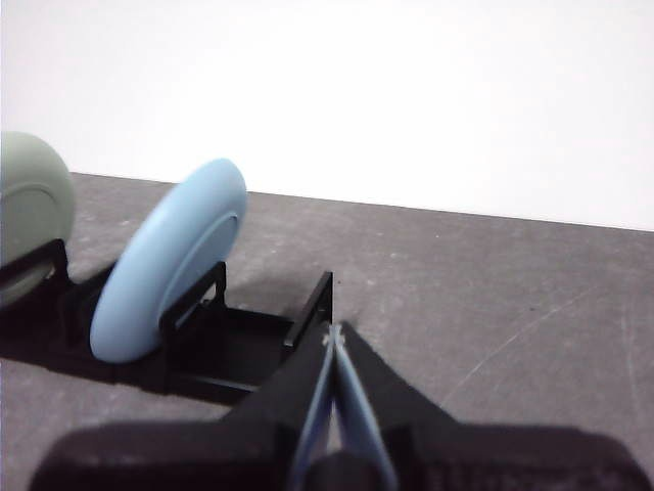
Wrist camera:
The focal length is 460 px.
The 3D distance between the spot at (x=261, y=92) and the spot at (x=513, y=181) comes to 0.46 metres.
The image puts the spot at (x=35, y=194) at a depth of 0.45 metres.
In the comparison between the spot at (x=552, y=253) and the spot at (x=299, y=172), the closer to the camera is the spot at (x=552, y=253).
In the depth comparison of the spot at (x=261, y=92) and the spot at (x=391, y=276), the closer one is the spot at (x=391, y=276).
The spot at (x=311, y=205) sits 0.81 metres from the camera.
The spot at (x=311, y=205) and the spot at (x=299, y=172) are 0.08 metres apart.
The depth of the spot at (x=513, y=181) is 0.77 metres.
The straight-line distance between the spot at (x=391, y=276) and the spot at (x=35, y=194) is 0.40 metres.
